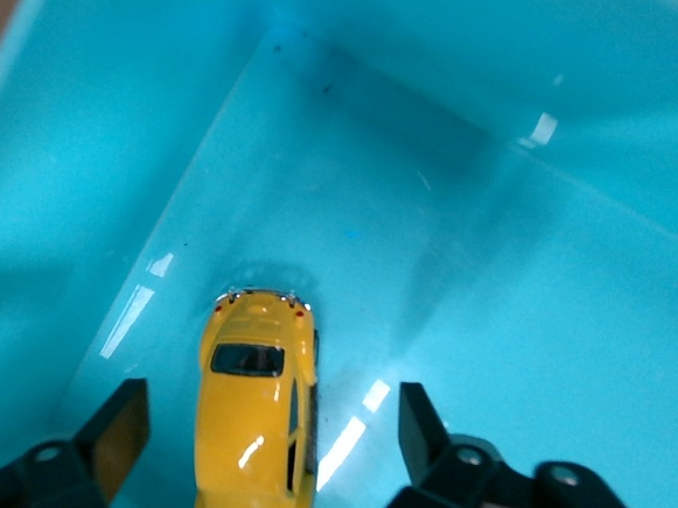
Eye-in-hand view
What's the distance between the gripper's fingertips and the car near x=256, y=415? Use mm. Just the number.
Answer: 15
